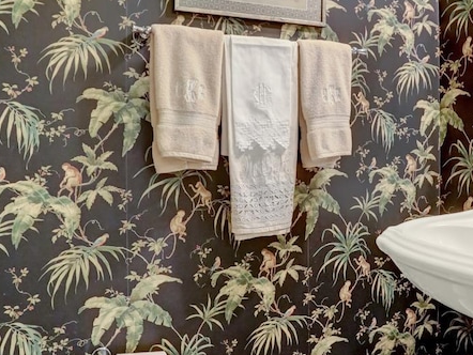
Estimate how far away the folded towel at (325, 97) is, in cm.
149.0
